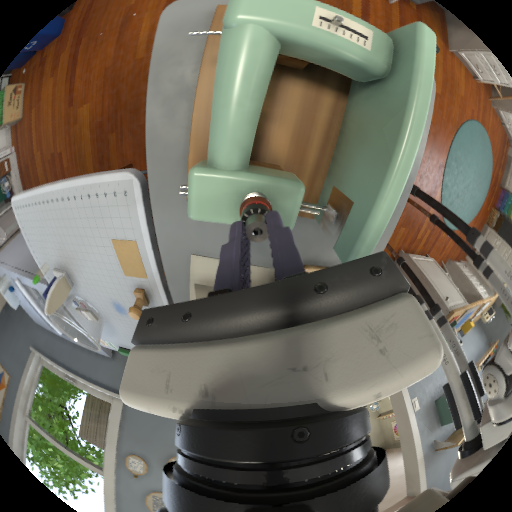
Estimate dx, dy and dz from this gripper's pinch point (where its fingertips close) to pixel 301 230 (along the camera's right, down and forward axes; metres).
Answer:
(0.082, -0.023, 0.185)

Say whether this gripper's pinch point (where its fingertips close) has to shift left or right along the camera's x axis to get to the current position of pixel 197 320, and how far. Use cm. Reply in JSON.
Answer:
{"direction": "left", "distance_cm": 2.2}

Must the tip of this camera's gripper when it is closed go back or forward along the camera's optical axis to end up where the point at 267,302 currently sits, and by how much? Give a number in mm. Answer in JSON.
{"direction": "back", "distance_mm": 90}

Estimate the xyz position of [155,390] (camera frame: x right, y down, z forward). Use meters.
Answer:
(-0.032, 0.043, 0.044)

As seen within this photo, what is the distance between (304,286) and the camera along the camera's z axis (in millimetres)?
62

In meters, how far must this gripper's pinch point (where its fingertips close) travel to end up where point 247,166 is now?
0.08

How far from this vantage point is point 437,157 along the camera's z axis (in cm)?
79.1

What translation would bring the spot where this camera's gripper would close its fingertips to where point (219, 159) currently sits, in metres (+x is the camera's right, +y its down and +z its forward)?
(-0.036, -0.069, 0.012)

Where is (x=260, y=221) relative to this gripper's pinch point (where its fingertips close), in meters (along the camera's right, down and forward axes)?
(0.002, -0.002, -0.013)

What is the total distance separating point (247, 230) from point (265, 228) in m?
0.01

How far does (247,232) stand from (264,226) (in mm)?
14

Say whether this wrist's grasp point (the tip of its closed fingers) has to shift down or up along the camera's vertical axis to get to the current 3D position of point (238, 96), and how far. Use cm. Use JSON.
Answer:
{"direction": "up", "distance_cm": 11.5}

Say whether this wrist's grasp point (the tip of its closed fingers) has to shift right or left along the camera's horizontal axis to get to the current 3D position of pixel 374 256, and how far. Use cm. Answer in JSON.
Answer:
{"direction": "right", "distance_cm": 4.3}

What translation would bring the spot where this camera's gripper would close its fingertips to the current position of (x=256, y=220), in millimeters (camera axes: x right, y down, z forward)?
(-1, -3, -12)

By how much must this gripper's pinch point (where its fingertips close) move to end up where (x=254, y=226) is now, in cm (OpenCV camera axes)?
(-0.2, 0.2, -1.1)

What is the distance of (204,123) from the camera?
0.21 metres

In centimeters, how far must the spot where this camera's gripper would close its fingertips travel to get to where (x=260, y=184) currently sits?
5.2

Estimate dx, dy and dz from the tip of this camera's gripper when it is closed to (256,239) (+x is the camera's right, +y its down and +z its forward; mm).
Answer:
(-1, 11, -3)

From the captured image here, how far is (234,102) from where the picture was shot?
0.13 metres

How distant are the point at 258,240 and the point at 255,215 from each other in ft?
0.07
